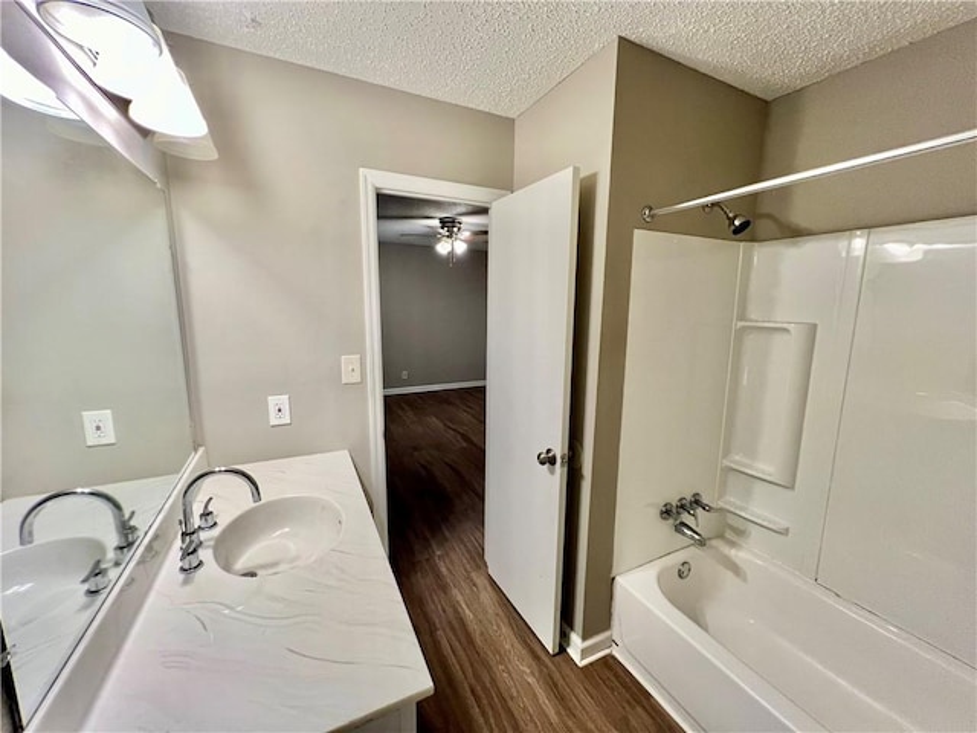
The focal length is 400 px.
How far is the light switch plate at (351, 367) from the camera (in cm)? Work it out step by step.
Opposite edges: (350, 354), (350, 384)
Real size ≈ 13.4 cm
Apparent size = 384 − 354 = 30 px
Depth = focal length × real size ÷ apparent size = 400 × 13.4 ÷ 30 = 178.7 cm
